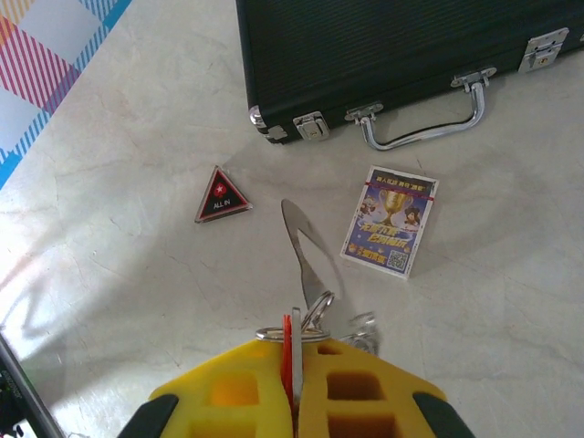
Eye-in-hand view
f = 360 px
max dimension of the small printed card at pixel (396, 201) ... 87 mm
3D distance between the small printed card at pixel (396, 201) and the dark red triangle at pixel (224, 200) ... 180 mm
breadth of the small printed card at pixel (396, 201) ... 58 mm
